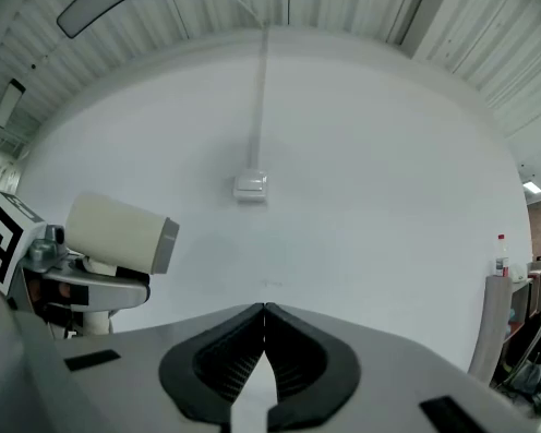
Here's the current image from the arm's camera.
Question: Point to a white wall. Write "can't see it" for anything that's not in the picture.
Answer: (353, 192)

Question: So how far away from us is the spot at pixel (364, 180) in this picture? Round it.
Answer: 18 inches

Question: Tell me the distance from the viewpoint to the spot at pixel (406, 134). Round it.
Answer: 20 inches

